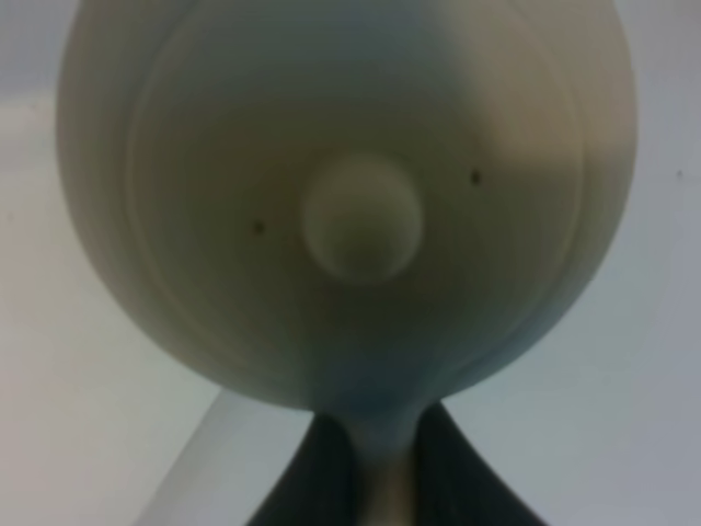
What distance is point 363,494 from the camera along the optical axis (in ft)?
0.36

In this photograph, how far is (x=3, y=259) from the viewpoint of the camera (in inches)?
9.15

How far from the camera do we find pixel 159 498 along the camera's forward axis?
34.5 cm

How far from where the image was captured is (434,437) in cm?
10.1

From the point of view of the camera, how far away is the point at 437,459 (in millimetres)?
95

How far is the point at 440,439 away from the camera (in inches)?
3.97

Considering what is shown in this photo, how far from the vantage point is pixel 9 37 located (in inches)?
6.77

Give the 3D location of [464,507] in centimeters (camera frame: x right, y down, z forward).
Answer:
(1.4, 3.0, 8.3)

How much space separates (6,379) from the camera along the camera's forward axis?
0.908 feet

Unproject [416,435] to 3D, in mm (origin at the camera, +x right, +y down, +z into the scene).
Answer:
(10, 27, 103)

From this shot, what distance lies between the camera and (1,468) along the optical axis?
1.043 feet
